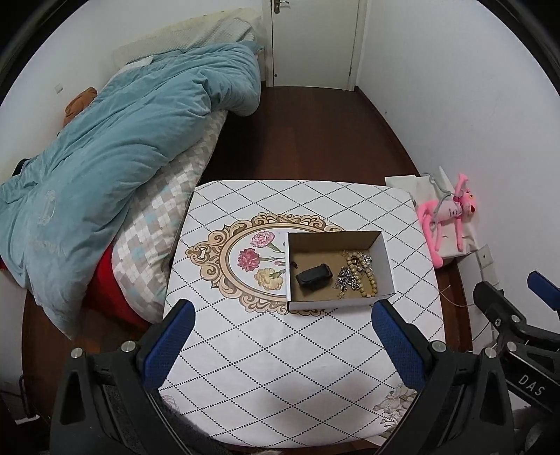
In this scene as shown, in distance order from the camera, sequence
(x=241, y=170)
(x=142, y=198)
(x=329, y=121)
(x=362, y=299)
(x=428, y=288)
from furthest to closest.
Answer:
1. (x=329, y=121)
2. (x=241, y=170)
3. (x=142, y=198)
4. (x=428, y=288)
5. (x=362, y=299)

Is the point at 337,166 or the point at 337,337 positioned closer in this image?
the point at 337,337

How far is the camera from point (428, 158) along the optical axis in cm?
94.8

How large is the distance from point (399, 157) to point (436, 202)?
2.254 ft

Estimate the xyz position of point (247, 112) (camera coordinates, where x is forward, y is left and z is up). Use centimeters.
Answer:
(99.4, 18.6, 67.0)

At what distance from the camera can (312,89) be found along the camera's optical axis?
182.4cm

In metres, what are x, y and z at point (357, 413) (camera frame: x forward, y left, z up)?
(0.264, -0.132, -0.307)

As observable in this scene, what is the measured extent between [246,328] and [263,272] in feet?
0.364

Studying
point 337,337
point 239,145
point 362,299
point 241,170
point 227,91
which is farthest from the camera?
point 239,145

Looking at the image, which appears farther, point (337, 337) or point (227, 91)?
point (227, 91)

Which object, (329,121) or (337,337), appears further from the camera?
(329,121)

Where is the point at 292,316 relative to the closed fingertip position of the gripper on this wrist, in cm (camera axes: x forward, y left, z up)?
(23.0, -1.9, -10.3)

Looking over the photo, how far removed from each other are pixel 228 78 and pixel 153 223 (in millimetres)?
658

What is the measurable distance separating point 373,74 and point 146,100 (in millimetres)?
1831

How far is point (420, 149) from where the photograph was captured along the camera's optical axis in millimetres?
1012

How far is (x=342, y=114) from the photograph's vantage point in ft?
5.048

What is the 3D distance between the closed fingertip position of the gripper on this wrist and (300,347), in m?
0.255

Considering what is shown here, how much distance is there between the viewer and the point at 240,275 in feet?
1.307

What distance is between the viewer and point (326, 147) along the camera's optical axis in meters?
1.292

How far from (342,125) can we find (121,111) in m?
1.461

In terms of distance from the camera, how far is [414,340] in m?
0.069

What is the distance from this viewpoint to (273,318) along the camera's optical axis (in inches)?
14.12

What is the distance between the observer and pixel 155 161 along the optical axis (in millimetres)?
427

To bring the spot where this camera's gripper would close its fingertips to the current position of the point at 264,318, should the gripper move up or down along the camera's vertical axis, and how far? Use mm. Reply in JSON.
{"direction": "down", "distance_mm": 107}

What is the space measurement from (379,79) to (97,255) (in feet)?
6.797

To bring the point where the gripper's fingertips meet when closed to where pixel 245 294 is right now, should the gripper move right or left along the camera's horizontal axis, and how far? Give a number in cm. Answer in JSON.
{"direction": "left", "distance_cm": 6.7}

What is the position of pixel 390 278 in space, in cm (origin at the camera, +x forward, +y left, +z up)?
(32.3, -18.2, -6.8)
